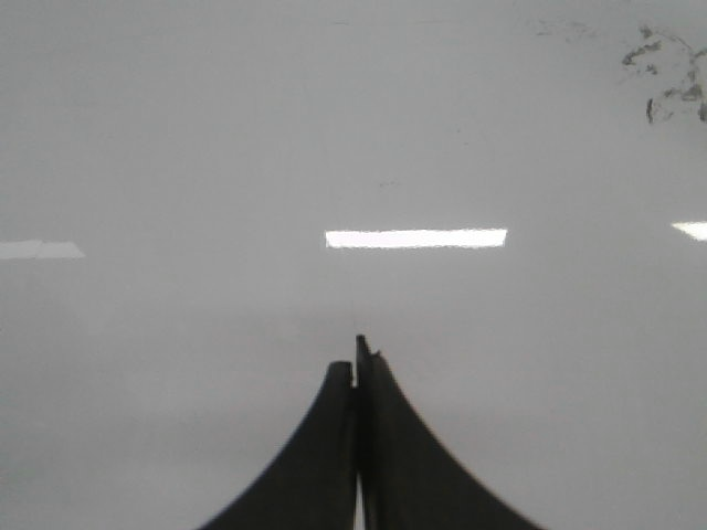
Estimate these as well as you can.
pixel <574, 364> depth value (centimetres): 31
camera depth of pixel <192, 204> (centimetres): 33
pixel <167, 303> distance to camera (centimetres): 33
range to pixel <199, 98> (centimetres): 33
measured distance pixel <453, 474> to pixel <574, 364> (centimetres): 26
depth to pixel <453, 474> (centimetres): 7
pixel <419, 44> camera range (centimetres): 33
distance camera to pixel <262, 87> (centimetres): 33
